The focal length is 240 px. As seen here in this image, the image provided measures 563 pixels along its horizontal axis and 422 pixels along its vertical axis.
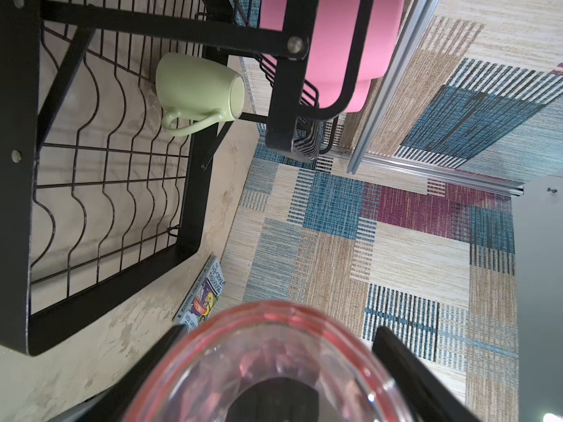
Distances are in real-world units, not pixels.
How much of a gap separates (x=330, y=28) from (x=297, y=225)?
720 millimetres

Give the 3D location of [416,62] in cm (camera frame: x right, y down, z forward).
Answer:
(30.0, -31.0, 51.7)

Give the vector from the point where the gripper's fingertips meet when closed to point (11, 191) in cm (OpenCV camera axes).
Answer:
(-19.5, -6.1, 7.3)

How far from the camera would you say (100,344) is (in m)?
0.361

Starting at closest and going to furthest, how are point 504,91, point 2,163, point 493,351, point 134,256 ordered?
point 2,163 → point 134,256 → point 504,91 → point 493,351

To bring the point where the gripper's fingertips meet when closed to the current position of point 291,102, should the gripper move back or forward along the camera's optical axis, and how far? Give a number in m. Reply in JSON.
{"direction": "forward", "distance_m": 0.038}

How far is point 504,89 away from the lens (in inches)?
20.07

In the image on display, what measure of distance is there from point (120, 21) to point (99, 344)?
1.333ft

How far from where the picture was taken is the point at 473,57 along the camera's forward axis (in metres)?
0.471

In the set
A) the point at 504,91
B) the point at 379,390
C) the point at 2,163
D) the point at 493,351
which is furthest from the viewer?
the point at 493,351

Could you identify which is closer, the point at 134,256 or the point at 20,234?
the point at 20,234

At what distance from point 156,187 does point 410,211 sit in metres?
0.806

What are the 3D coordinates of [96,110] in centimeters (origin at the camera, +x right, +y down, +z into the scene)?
(-20.3, -10.4, 25.7)

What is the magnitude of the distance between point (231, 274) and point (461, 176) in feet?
2.880

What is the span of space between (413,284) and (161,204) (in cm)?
77.4

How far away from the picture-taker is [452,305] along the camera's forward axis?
2.451ft

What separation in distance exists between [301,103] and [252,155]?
0.765 m

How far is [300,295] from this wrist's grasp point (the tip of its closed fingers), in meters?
0.742

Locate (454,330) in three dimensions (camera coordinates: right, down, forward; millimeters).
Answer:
(528, 341, 728)

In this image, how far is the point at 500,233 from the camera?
79.6 cm

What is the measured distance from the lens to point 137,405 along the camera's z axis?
6.0cm

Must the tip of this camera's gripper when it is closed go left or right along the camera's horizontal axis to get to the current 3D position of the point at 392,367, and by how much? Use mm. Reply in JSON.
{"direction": "right", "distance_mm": 38}

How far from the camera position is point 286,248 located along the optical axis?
2.787 ft

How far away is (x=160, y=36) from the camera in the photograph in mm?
139

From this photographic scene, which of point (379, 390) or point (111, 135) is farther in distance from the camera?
point (111, 135)

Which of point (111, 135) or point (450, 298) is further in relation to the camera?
point (450, 298)

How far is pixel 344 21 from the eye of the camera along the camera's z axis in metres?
0.168
